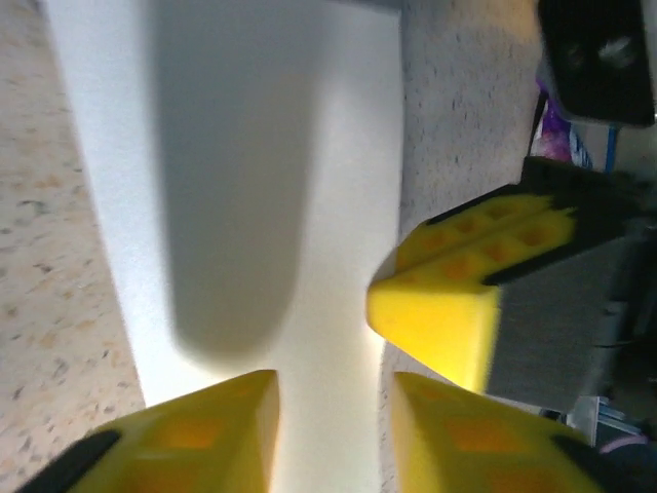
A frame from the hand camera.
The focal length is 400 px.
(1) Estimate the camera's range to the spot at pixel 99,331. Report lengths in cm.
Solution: 11.2 centimeters.
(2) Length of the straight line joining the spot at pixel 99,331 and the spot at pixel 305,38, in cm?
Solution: 12.3 centimeters.
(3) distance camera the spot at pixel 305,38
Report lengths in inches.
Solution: 5.9 inches.
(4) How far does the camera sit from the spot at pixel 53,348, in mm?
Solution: 104 millimeters.
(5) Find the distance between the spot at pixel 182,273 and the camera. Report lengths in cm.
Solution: 12.7 centimeters.
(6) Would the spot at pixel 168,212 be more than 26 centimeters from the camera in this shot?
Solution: Nope.
